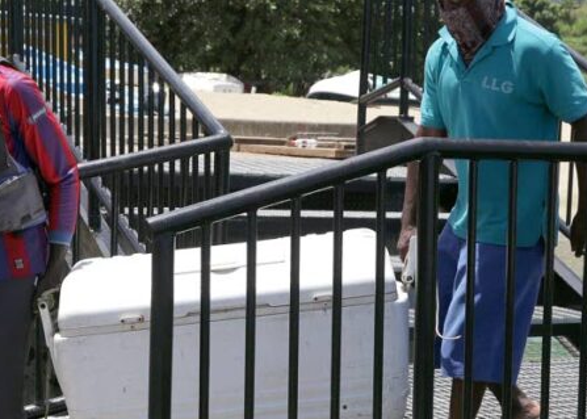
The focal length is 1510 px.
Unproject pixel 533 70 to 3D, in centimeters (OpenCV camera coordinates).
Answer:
(74, -43, 463)

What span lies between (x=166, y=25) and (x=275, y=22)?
3.31 m

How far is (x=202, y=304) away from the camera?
3.84m

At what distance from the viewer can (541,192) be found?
4.58m

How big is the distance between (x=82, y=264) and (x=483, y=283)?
3.97ft

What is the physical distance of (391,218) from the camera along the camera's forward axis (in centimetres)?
803

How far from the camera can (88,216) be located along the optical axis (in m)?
6.90

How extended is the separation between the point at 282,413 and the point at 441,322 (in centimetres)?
75

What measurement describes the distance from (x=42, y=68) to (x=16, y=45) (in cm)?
35

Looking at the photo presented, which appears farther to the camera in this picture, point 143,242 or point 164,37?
point 164,37

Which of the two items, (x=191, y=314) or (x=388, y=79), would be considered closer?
(x=191, y=314)

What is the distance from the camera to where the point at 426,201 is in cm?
393

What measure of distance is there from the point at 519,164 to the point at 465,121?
380mm

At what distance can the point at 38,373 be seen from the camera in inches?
218

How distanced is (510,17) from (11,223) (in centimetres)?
164

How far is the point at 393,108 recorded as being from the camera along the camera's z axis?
470 inches

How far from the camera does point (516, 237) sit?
14.5 ft

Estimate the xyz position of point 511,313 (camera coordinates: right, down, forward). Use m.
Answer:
(0.59, 0.28, 4.09)

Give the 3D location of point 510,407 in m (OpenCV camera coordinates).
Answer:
(0.60, 0.55, 4.14)

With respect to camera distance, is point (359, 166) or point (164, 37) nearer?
point (359, 166)

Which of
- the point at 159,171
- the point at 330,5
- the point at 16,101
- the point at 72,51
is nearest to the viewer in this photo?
the point at 16,101

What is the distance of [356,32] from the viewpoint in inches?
1745

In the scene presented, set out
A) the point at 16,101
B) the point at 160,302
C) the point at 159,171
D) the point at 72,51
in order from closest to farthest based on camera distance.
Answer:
the point at 160,302
the point at 16,101
the point at 159,171
the point at 72,51
